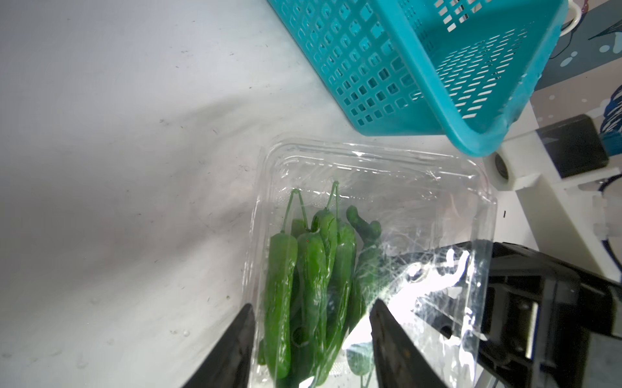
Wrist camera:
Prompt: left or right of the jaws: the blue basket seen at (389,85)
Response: I'm going with right.

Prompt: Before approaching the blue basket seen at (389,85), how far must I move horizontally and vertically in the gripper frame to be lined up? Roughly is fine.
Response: The gripper should go 5cm right and 8cm up.

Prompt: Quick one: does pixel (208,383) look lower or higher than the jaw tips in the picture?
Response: Pixel (208,383) is lower in the picture.

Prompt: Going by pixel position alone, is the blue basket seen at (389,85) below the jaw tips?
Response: No.

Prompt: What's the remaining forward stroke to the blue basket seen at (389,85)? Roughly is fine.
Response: That'd be 10cm.

